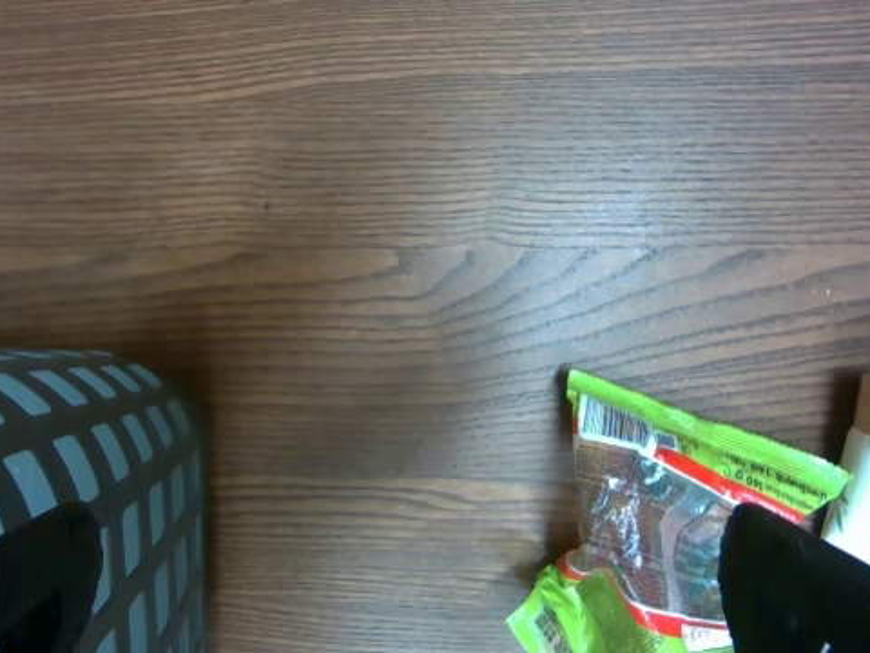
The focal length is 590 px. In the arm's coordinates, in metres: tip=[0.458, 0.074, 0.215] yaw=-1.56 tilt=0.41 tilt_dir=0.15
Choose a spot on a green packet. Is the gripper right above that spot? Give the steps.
Green packet: at (626, 597)
Going straight down, the gripper lands at: (423, 371)
Gap right in the picture ~ 0.096 m
Gap up in the picture ~ -0.095 m
Picture right, in the arm's axes = (cos(yaw), sin(yaw)) = (cos(-1.56), sin(-1.56)) = (0.011, -1.000)
Picture up, in the arm's axes = (-sin(yaw), cos(yaw)) = (1.000, 0.011)
Move = gap right * picture right + gap up * picture up = 0.096 * (0.011, -1.000) + (-0.095) * (1.000, 0.011) = (-0.094, -0.097) m
Goal = tip + move = (0.458, 0.074) + (-0.094, -0.097) = (0.364, -0.023) m
Length of the move = sqrt((-0.094)**2 + (-0.097)**2) = 0.135 m
Lined up (within 0.02 m)? 0.135 >= 0.02, so no
